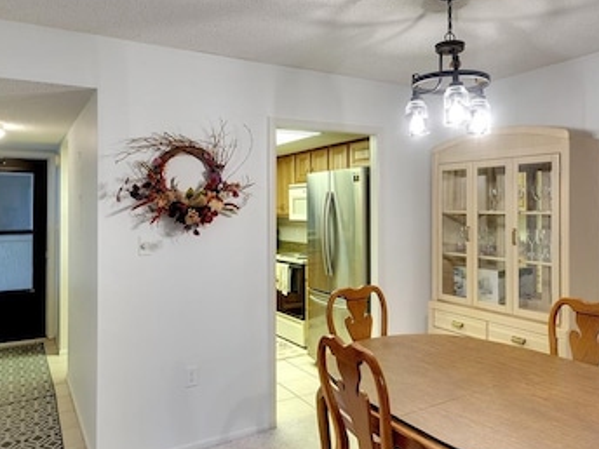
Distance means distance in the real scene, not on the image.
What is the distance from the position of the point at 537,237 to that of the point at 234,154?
1948 mm

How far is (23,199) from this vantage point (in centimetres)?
623

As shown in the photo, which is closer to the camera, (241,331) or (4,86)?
(4,86)

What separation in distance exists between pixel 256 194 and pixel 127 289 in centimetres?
95

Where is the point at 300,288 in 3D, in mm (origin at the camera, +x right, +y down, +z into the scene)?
(27, 626, 5520)

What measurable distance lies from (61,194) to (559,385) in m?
5.03

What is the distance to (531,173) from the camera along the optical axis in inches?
125

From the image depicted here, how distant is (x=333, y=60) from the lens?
3.36 meters

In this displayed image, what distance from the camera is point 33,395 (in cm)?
442

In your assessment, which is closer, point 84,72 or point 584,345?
point 584,345

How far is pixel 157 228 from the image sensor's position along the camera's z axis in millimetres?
3192

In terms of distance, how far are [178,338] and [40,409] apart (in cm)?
154

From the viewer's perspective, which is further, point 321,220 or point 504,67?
point 321,220

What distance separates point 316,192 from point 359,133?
118 centimetres

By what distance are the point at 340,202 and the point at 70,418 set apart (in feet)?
8.24

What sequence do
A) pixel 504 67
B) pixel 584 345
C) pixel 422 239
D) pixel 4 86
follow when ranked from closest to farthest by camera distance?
pixel 584 345, pixel 4 86, pixel 504 67, pixel 422 239

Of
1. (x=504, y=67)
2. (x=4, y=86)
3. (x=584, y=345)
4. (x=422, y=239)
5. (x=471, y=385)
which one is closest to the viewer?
(x=471, y=385)

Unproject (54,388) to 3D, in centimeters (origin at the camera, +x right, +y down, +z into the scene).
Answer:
(-193, 128, 457)

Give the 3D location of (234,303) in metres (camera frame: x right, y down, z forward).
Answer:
(-0.40, 0.48, 3.45)

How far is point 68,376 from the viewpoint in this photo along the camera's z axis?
458cm

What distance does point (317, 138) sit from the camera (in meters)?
4.91

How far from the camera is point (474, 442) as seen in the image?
1620mm

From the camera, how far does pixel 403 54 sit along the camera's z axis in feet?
10.4
